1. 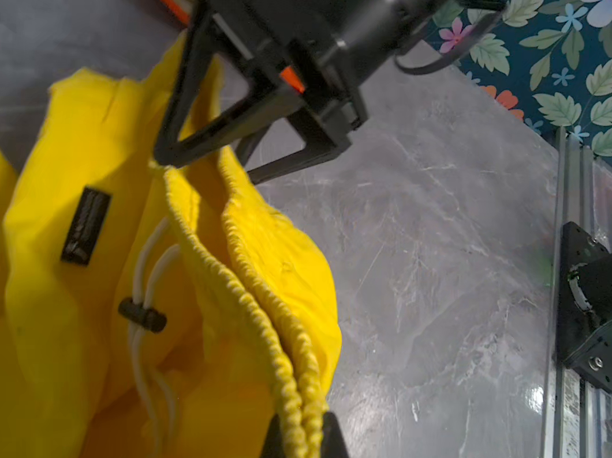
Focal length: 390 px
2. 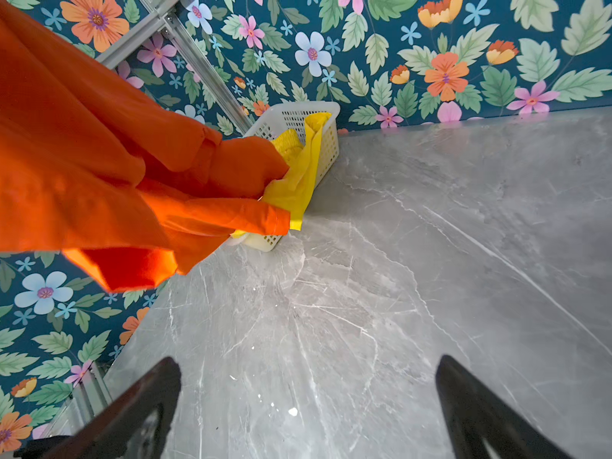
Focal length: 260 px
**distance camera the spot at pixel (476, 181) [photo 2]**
As far as I can tell, the spot at pixel (476, 181) is 0.400 meters from the camera.

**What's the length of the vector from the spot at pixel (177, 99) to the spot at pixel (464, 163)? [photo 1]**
The real-world distance between the spot at pixel (177, 99) and the spot at pixel (464, 163) is approximately 0.404 meters.

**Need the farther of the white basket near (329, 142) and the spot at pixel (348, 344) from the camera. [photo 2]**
Of the two, the white basket near (329, 142) and the spot at pixel (348, 344), the farther is the white basket near (329, 142).

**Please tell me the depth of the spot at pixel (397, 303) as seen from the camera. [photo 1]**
The camera's distance to the spot at pixel (397, 303) comes out to 0.350 meters.

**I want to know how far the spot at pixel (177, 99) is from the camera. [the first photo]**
The depth of the spot at pixel (177, 99) is 0.186 meters.

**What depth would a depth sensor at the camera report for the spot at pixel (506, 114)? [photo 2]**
The spot at pixel (506, 114) has a depth from the camera of 0.454 meters.

